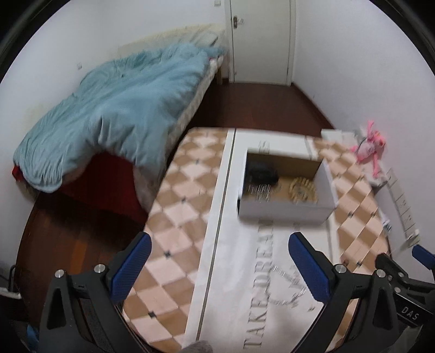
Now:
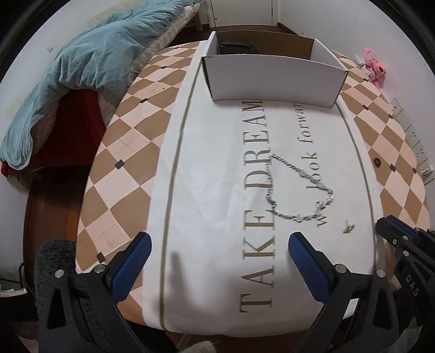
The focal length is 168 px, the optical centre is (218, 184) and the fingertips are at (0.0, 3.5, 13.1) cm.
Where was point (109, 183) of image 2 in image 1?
[159, 267]
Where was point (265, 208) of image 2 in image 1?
[263, 297]
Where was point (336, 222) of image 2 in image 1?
[303, 305]
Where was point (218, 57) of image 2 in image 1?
[250, 200]
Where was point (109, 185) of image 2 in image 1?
[159, 268]
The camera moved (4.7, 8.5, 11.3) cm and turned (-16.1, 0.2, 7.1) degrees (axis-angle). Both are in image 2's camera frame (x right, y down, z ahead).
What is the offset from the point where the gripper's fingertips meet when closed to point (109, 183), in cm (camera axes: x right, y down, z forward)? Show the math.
Same point in image 1: (159, 267)
Lens distortion: too large to triangulate
Estimated depth ≈ 18.3 cm
Right of the camera ≈ -14.1 cm
Down from the camera ≈ -0.2 cm
Offset = (right, down, depth) − fingertips = (-14.1, -0.2, 18.3) − (0.0, 3.5, 13.1) = (-14.1, -3.7, 5.2) cm
Between the fingers? no
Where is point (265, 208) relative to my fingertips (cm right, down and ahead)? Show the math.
Same point in image 1: (263, 297)
Lens distortion: too large to triangulate
Estimated depth ≈ 15.0 cm
Right of the camera ≈ 4.4 cm
Down from the camera ≈ 2.2 cm
Offset = (right, down, depth) − fingertips = (4.4, 2.2, 15.0) − (0.0, 3.5, 13.1) = (4.4, -1.3, 1.9) cm
Between the fingers? no
